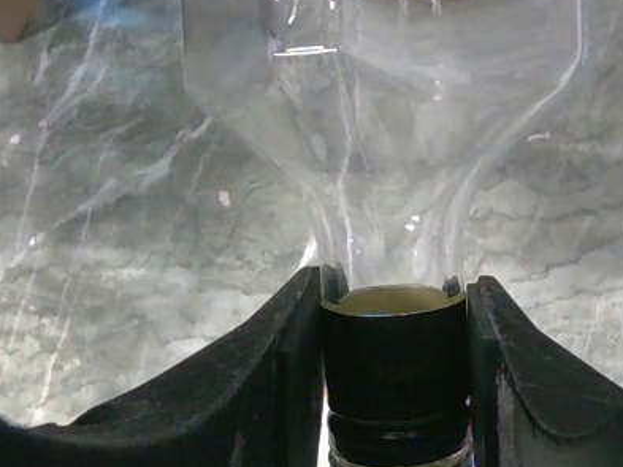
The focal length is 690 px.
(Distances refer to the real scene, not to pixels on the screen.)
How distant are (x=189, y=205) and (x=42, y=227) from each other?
60 mm

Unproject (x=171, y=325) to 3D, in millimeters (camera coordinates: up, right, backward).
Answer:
(-31, -46, -250)

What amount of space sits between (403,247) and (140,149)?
143mm

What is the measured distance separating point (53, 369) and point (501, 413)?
0.721 feet

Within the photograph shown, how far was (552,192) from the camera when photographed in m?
0.194

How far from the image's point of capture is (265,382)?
9.6 centimetres

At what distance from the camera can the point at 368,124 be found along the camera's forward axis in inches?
4.62

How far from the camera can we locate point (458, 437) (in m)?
0.131

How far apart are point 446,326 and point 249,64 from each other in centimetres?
5.8

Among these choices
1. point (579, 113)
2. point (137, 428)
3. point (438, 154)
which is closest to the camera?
point (137, 428)

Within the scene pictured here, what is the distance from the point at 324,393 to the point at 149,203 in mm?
128

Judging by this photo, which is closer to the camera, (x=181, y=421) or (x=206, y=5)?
(x=181, y=421)

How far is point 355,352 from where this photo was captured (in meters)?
0.127

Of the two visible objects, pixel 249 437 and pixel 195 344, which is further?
pixel 195 344

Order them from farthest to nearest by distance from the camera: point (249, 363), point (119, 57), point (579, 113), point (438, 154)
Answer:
point (119, 57) > point (579, 113) > point (438, 154) > point (249, 363)

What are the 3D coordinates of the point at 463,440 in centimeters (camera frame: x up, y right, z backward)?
(-4.0, 2.9, -13.1)

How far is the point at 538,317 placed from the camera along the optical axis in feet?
0.656

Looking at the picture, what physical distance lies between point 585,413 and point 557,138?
0.137 m

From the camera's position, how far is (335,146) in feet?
0.394

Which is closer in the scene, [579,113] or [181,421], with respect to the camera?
[181,421]

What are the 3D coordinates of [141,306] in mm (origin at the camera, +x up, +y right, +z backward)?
(-25, -57, -253)

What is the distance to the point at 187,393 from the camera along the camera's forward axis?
0.086 m

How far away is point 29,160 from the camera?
0.864 ft
